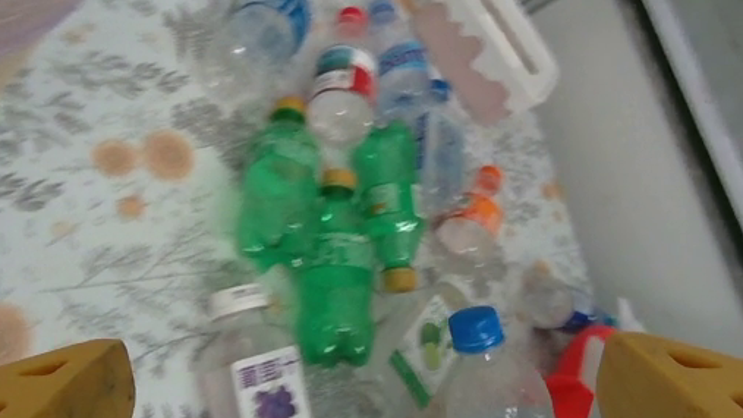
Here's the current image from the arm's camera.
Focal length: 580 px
Fingertips to the bottles located at x=330, y=297: how far?
1) 245 mm
2) 512 mm
3) 169 mm
4) 354 mm
4
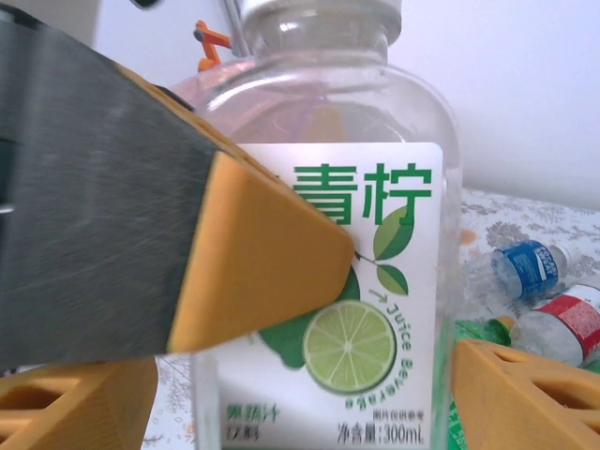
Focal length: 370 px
Fingertips to the lime juice bottle located at x=375, y=281: how far?
28 mm
